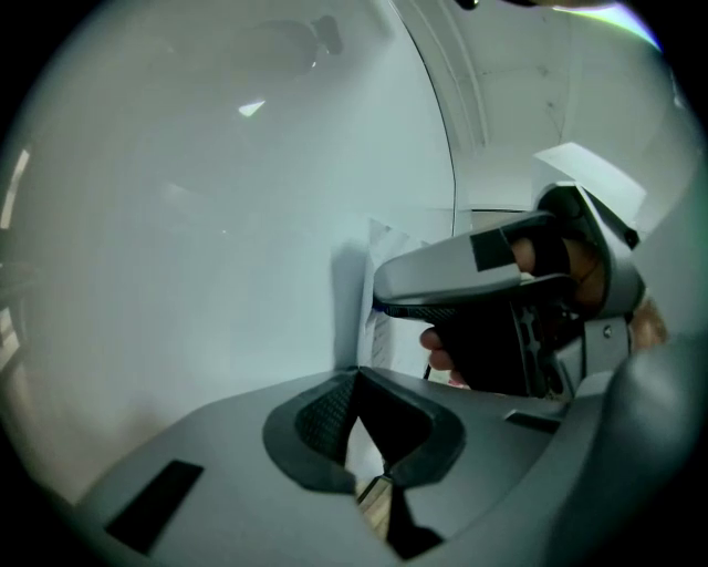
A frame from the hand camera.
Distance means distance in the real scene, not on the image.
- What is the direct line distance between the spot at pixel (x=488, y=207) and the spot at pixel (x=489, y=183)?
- Around 1.2ft
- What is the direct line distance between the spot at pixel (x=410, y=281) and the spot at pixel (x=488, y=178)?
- Around 8.6ft
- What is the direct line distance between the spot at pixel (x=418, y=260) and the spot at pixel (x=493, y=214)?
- Around 8.0ft
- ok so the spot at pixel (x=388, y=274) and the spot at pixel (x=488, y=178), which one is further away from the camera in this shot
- The spot at pixel (x=488, y=178)
